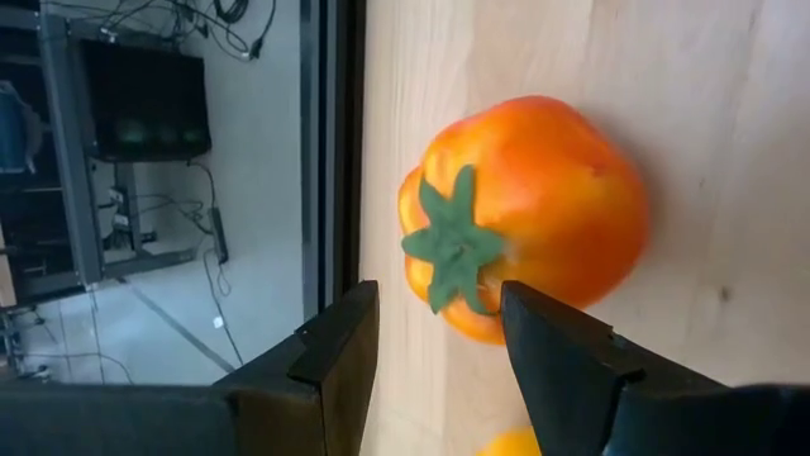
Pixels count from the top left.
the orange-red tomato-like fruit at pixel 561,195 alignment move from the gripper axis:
0.032 m to the right and 0.026 m up.
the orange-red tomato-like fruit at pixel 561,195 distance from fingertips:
0.043 m.
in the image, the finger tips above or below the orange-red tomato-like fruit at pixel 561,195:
Below.
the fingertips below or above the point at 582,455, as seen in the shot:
Above.
